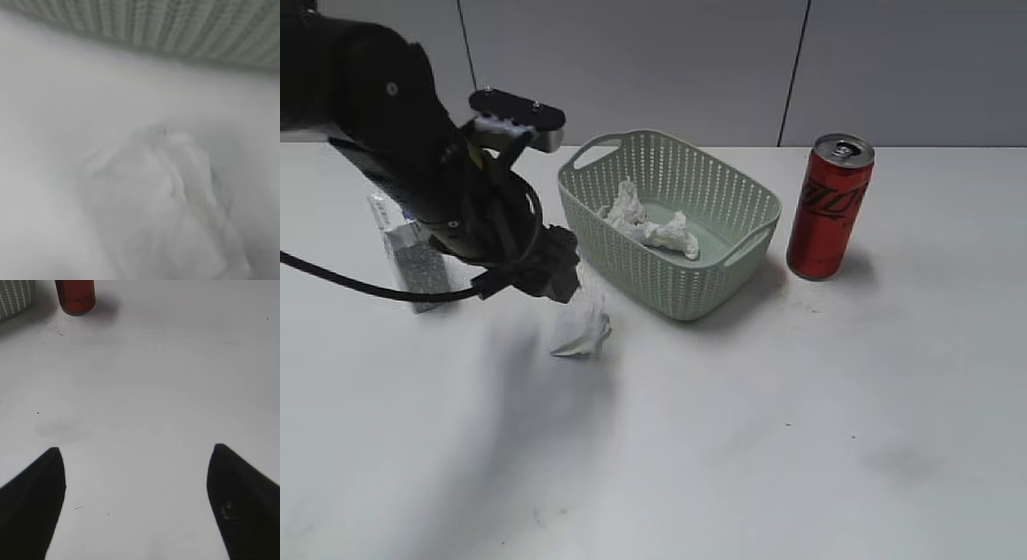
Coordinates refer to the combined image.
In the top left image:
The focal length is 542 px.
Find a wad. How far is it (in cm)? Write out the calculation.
Location: (166, 231)
Edge pixels: (100, 246), (226, 193)
Size in the image = sqrt((226 - 100)^2 + (246 - 193)^2) = 137 px
Physical size: about 5.2 cm
Depth = focal length * physical size / size in the image = 542 * 5.2 / 137 = 20.6 cm
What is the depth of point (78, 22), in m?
0.196
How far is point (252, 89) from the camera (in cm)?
21.7
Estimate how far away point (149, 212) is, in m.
0.196
